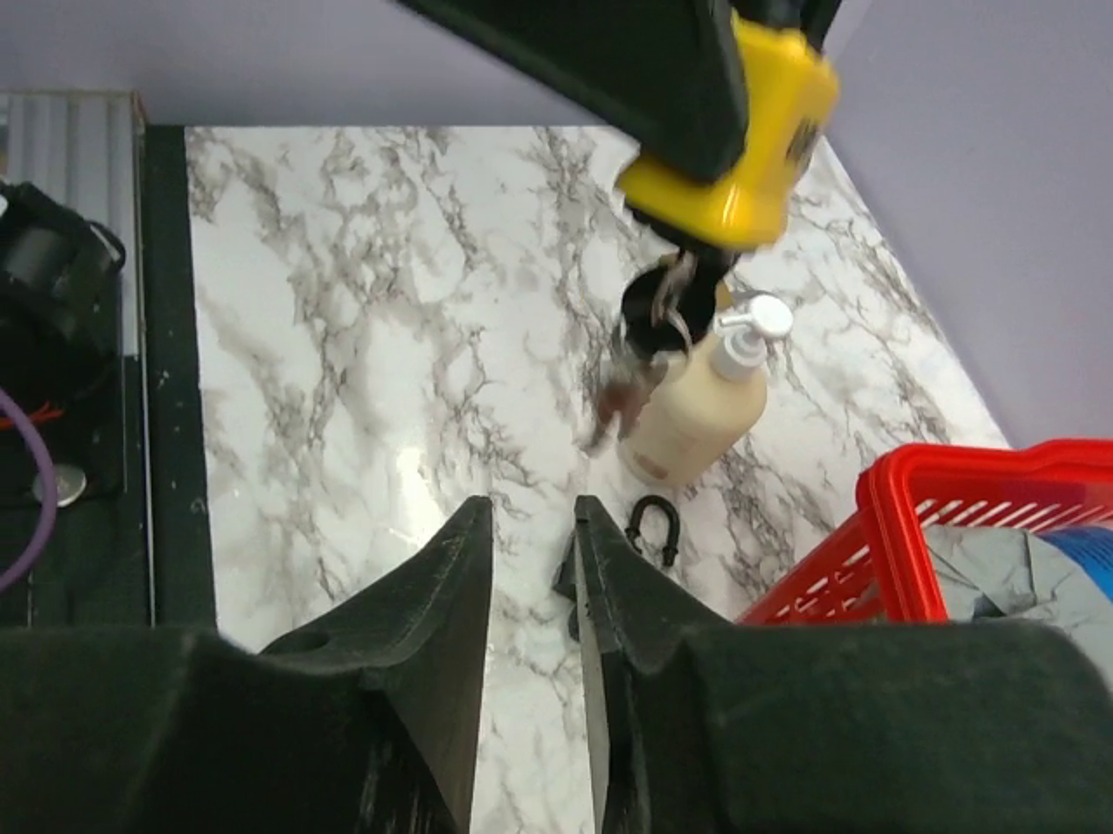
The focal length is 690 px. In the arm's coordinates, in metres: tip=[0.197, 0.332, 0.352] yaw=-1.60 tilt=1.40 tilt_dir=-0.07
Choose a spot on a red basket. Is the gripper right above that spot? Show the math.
Red basket: at (872, 572)
Where the gripper would land: (420, 708)
Offset right in the image ≈ 0.192 m
Offset up in the image ≈ 0.039 m
Image right, in the arm's axes = (cos(yaw), sin(yaw)) = (cos(-1.60), sin(-1.60)) = (-0.029, -1.000)
Image up, in the arm's axes = (-sin(yaw), cos(yaw)) = (1.000, -0.029)
Move = offset right · image right + offset up · image up = 0.192 · (-0.029, -1.000) + 0.039 · (1.000, -0.029) = (0.033, -0.193) m
New position = tip + move = (0.197, 0.332) + (0.033, -0.193) = (0.230, 0.139) m
Distance to move = √(0.033² + (-0.193)²) = 0.196 m
Lined up (within 0.02 m)? 0.196 ≥ 0.02, so no
